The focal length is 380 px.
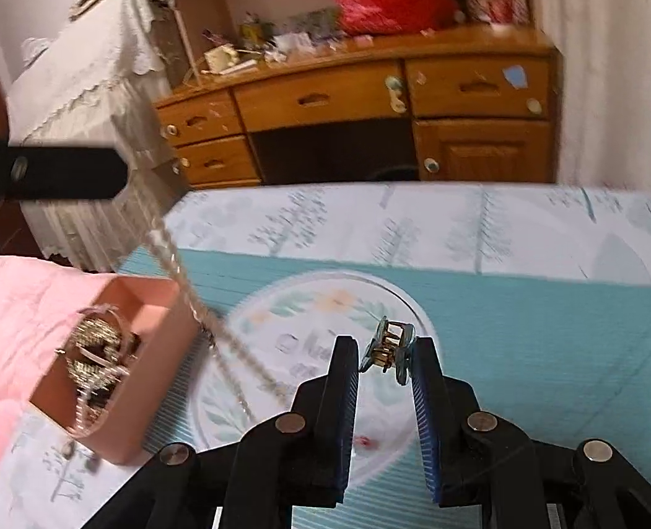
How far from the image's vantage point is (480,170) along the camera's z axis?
0.901m

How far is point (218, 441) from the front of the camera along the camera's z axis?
257 mm

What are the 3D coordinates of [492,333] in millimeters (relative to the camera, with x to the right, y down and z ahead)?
(125, 53, 263)

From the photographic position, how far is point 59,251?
73.29 inches

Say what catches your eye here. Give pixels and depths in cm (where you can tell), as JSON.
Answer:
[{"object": "teal striped cloth", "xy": [550, 328], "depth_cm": 24.9}, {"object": "pearl necklace", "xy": [183, 284]}]

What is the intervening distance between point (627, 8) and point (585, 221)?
0.326 m

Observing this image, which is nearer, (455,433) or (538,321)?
(455,433)

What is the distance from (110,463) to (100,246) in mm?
1665

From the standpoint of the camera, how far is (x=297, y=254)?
0.393 m

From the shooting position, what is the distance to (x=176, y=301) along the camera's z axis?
0.333 m

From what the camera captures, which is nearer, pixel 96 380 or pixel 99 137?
pixel 96 380

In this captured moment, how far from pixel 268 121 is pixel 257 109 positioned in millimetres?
50

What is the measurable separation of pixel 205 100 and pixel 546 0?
1011 millimetres

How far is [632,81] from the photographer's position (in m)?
0.342

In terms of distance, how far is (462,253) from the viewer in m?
0.334

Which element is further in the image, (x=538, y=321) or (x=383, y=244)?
(x=383, y=244)

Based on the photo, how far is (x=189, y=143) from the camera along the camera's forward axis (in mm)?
1210

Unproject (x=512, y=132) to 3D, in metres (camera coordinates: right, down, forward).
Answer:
(0.447, -0.322, 0.801)
